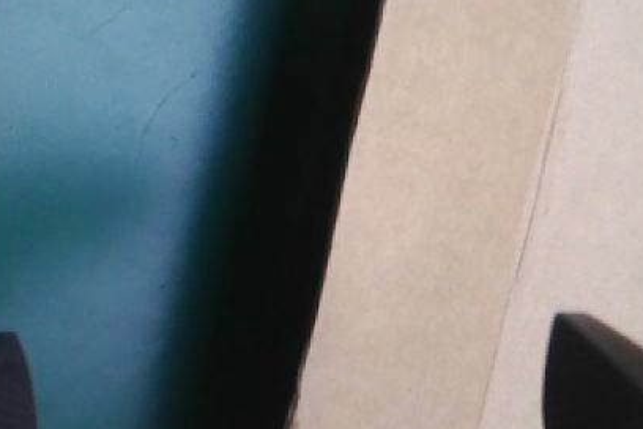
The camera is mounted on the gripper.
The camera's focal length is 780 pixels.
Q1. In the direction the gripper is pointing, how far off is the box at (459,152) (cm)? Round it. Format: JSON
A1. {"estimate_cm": 9}

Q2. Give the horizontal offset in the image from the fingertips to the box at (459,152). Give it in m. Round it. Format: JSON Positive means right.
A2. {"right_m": 0.05}

